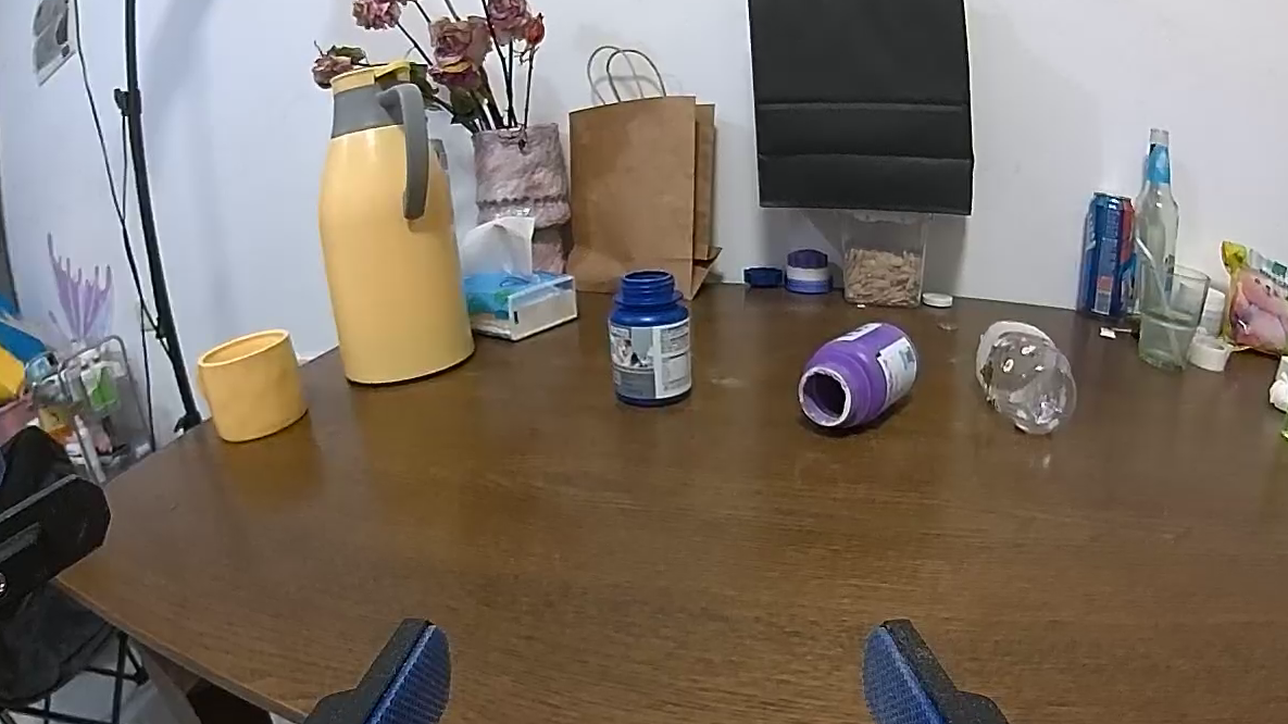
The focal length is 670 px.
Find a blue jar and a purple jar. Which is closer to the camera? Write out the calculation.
Blue jar: at (651, 317), depth ~ 49.3 cm
Purple jar: at (868, 367), depth ~ 43.8 cm
Comparison: 43.8 < 49.3
Answer: purple jar
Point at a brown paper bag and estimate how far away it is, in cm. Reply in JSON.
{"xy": [639, 157], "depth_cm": 80.6}
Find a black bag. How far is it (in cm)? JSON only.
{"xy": [857, 34], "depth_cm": 61.0}
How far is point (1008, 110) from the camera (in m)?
0.691
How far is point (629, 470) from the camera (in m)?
0.433
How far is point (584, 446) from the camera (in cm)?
47.0
